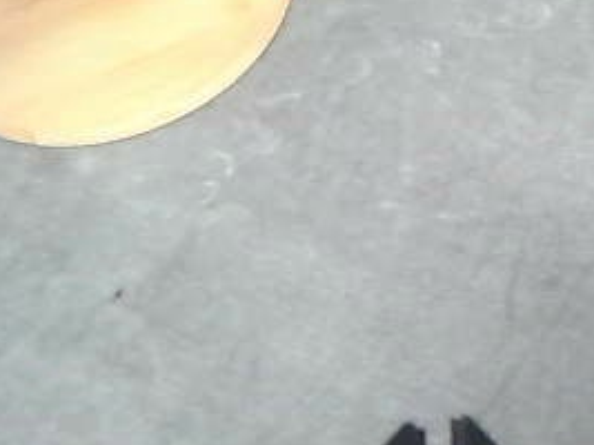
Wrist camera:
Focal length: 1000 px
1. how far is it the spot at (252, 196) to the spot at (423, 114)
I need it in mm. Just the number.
68
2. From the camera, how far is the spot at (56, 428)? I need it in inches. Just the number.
13.0
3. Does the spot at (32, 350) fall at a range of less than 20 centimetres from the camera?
no
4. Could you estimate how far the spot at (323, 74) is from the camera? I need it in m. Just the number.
0.379
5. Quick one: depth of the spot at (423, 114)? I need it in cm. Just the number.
35.9
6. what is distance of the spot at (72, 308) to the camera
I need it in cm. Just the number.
35.2
